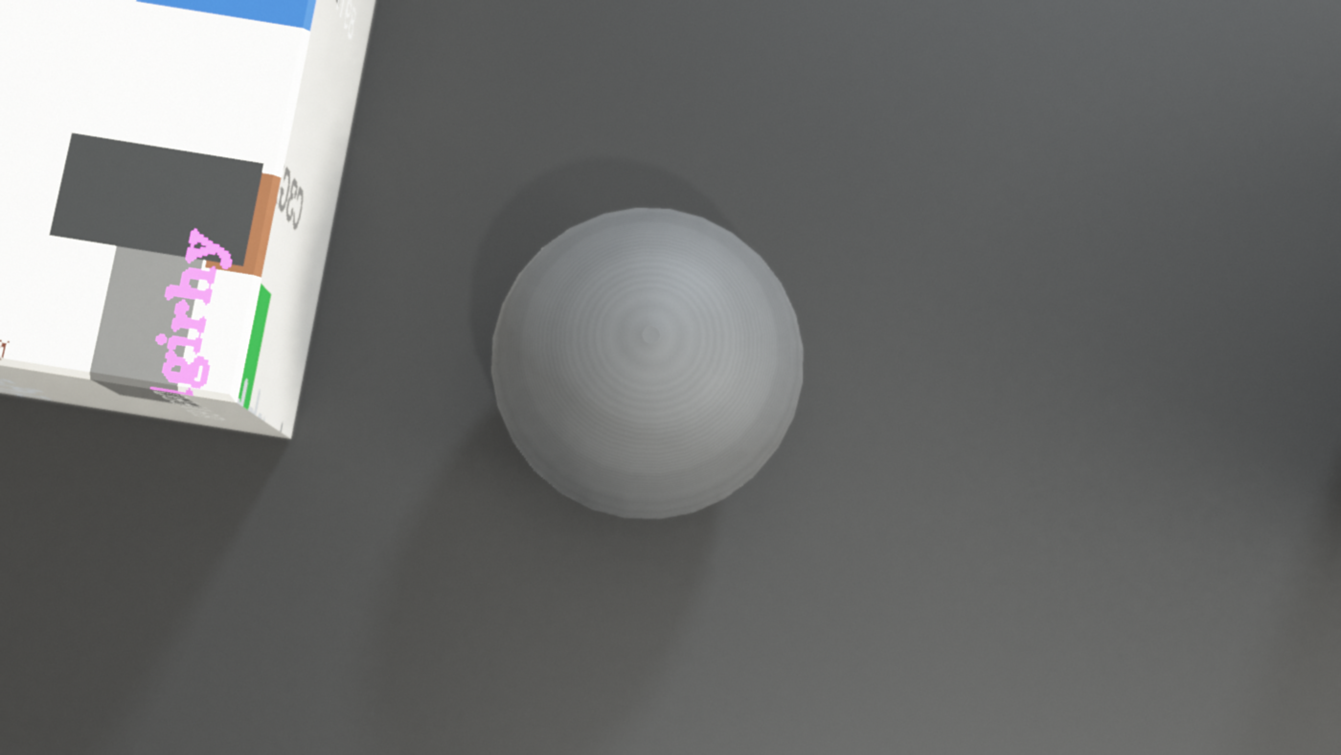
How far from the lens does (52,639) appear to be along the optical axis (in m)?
0.232

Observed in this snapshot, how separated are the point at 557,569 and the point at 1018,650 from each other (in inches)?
2.53

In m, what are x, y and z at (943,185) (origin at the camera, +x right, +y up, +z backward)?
(0.039, 0.028, -0.246)

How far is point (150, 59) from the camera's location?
0.208m

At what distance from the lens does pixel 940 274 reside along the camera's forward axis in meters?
0.244

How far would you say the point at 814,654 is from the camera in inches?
9.25

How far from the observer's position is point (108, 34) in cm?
20.8

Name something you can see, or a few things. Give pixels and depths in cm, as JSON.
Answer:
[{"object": "ball", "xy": [647, 363], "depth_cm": 20.1}]

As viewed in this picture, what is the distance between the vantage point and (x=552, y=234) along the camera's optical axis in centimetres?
24.3

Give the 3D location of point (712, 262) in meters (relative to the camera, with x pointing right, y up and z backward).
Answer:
(0.005, 0.014, -0.207)

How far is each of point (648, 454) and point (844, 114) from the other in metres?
0.070

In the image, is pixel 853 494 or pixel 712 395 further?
pixel 853 494

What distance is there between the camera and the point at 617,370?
20.1cm

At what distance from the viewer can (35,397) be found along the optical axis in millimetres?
234

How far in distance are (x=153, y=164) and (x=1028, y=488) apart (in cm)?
12.4

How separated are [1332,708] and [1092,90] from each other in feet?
0.305
